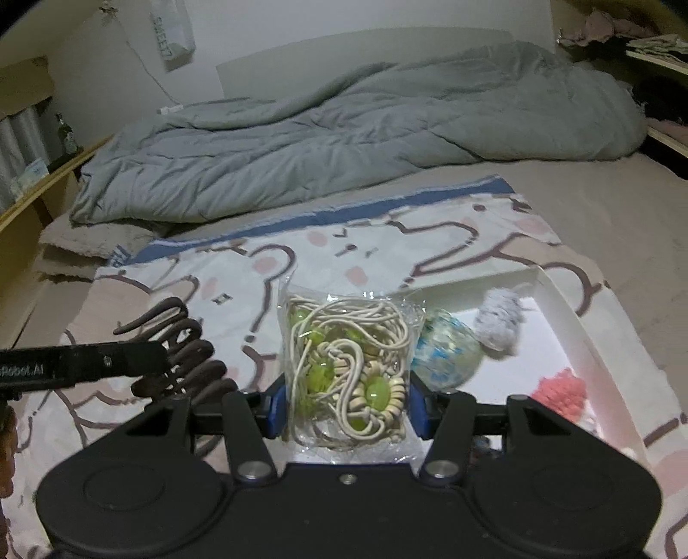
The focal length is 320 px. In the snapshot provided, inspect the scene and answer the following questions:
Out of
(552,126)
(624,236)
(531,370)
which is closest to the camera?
(531,370)

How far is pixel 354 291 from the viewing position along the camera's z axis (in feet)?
1.481

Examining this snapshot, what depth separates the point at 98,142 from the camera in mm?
921

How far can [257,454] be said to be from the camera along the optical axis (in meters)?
0.062

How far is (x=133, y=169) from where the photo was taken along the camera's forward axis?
676 millimetres

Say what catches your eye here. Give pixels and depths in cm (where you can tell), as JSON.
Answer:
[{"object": "bottle", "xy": [67, 133]}, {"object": "white shallow box", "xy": [572, 318], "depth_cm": 28.4}, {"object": "blue-and-white glass ball", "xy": [447, 348]}, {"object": "rumpled grey duvet", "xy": [344, 129], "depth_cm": 77.5}, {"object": "bear-print blanket", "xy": [387, 250], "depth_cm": 50.2}]

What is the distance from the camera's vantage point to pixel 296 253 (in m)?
0.539

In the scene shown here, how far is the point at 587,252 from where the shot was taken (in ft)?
1.377

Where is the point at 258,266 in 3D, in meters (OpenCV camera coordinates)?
(-0.161, -0.055, 0.533)

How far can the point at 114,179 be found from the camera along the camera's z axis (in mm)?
638

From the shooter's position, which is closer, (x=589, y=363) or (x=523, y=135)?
(x=589, y=363)

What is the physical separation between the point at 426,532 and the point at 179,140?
1066 mm

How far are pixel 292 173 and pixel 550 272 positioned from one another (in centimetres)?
59.8

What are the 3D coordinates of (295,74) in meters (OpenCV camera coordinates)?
(-0.209, -0.827, 0.958)

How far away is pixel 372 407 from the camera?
0.117 metres

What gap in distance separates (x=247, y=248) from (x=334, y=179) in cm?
28.2

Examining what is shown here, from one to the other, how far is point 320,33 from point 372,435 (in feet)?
4.196

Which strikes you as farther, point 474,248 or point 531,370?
point 474,248
